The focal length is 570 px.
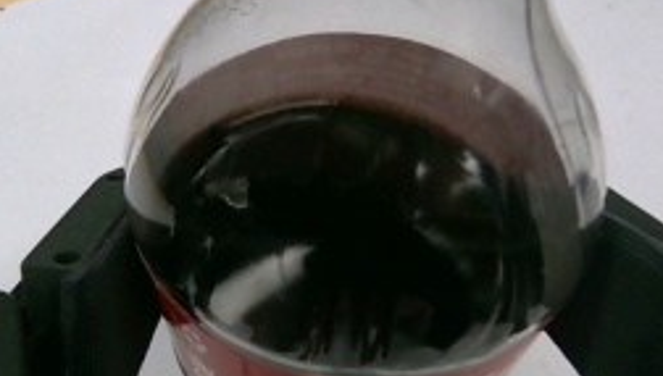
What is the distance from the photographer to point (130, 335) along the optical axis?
84 mm

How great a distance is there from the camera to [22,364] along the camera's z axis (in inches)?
2.32

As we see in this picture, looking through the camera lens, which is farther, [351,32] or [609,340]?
[609,340]

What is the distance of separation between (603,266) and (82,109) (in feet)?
0.638

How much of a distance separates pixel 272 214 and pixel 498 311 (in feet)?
0.101

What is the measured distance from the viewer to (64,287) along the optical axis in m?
0.070

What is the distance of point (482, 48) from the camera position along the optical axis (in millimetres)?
68

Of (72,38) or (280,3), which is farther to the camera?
(72,38)

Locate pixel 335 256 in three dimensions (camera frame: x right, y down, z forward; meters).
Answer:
(0.000, 0.008, 0.068)

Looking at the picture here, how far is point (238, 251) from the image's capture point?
0.069 meters

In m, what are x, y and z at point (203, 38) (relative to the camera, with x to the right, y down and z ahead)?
(-0.017, -0.020, 0.074)

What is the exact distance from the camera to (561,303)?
0.264ft

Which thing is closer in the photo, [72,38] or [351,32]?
[351,32]

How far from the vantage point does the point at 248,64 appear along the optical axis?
0.230ft

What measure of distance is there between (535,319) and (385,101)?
0.035m

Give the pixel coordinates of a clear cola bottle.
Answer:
(364,209)

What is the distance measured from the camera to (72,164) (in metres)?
0.202
